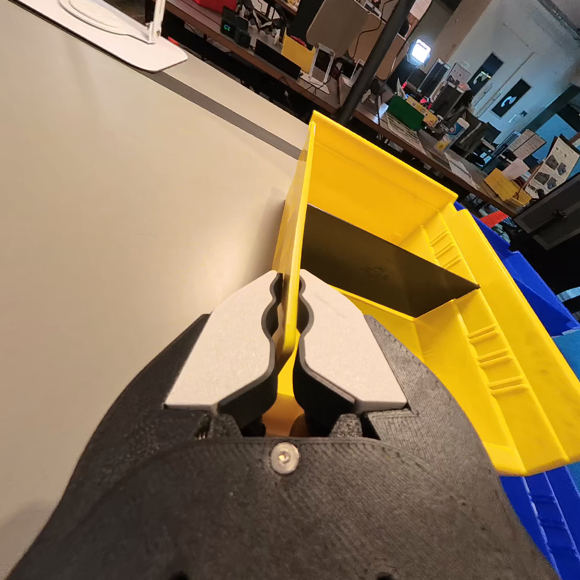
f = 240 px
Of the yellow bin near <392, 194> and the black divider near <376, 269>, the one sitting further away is the yellow bin.
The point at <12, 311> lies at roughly 141 millimetres from the camera.
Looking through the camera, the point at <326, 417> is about 71 millimetres away.
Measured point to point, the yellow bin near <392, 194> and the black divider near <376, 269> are 140 millimetres apart.
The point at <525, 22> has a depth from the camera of 4906 millimetres.
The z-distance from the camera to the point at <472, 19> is 4947 millimetres.
